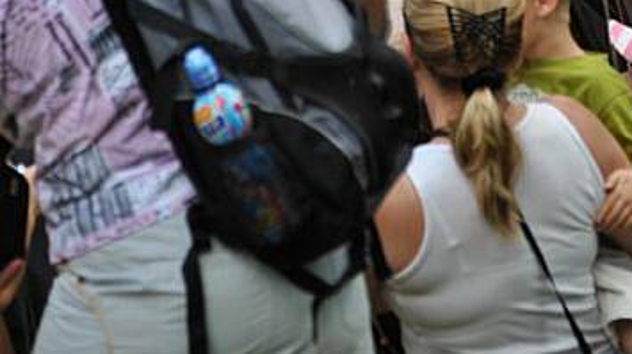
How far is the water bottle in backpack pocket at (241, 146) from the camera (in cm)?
589.1
